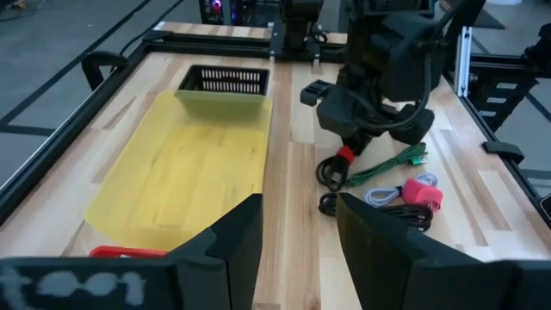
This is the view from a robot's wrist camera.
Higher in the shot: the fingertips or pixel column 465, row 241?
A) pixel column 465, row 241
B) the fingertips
B
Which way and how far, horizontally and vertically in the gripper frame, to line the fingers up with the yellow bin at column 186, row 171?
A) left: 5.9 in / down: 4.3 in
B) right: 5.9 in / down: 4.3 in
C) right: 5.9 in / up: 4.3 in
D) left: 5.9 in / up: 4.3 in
A
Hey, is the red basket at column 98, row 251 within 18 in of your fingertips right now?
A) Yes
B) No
A
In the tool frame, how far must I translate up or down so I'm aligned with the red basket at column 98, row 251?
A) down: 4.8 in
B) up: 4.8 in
A
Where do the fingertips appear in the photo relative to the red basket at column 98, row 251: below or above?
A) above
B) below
A
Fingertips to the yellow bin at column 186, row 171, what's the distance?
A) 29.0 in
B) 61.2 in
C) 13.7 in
C
